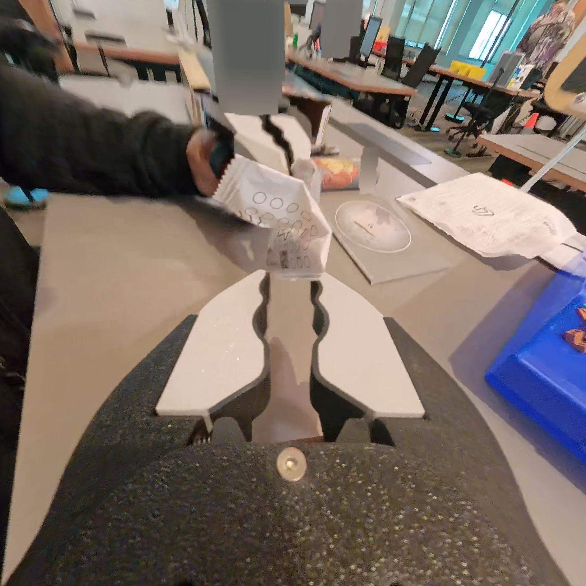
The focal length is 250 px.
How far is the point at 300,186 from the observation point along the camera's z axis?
4.39 inches

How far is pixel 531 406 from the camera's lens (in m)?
0.190

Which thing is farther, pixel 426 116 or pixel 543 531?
pixel 426 116

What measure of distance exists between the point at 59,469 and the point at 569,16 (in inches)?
226.45

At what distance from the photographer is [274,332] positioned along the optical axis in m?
0.216

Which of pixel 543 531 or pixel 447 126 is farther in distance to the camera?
pixel 447 126

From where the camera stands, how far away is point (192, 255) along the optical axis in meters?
0.261

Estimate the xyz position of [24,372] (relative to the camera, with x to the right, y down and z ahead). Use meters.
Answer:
(-0.185, 0.055, 0.172)

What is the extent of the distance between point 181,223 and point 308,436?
25.8cm

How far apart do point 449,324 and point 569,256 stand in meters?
0.293

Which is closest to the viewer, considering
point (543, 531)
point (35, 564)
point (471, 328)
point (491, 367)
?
point (35, 564)

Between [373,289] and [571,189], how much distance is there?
1.864 meters

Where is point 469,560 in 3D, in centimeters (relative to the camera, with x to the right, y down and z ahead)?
(2.8, 4.2, 4.0)

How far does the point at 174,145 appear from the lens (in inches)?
11.01

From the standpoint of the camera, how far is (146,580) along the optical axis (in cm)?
3.7

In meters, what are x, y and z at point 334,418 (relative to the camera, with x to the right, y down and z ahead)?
(0.012, 0.037, 0.073)

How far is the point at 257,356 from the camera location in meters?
0.078

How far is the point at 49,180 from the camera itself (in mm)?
278

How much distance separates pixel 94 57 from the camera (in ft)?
5.516

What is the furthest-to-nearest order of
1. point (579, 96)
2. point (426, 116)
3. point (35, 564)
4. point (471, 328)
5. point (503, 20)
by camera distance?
point (503, 20)
point (426, 116)
point (579, 96)
point (471, 328)
point (35, 564)

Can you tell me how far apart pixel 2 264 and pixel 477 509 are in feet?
0.955

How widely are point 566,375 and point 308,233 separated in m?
0.289

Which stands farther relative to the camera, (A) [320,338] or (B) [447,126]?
(B) [447,126]
